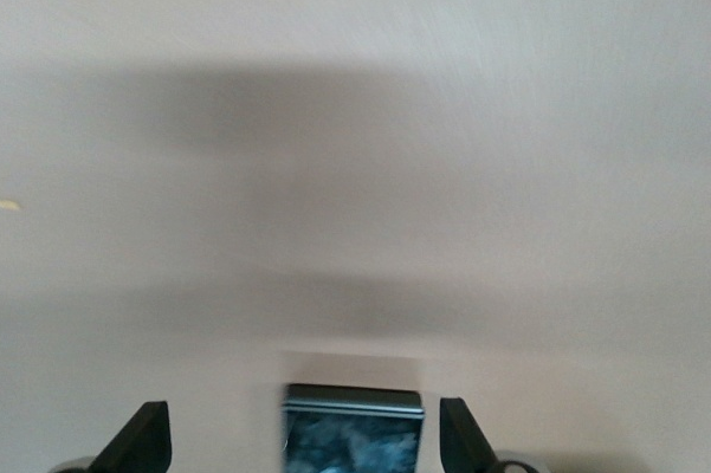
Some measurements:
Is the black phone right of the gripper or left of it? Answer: Right.
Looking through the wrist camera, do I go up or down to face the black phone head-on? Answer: Down.
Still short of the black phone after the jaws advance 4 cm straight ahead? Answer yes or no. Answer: Yes.
